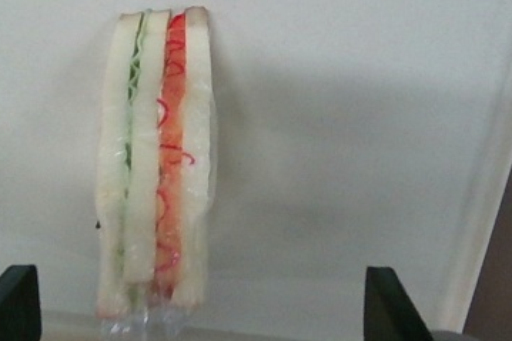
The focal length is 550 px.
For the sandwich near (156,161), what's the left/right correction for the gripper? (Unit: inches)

Left 1.1 in

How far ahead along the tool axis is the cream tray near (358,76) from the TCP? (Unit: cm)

~14.9 cm

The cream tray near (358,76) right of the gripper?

Yep

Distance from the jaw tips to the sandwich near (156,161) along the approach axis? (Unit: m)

~0.085 m

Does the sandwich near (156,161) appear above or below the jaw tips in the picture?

Above

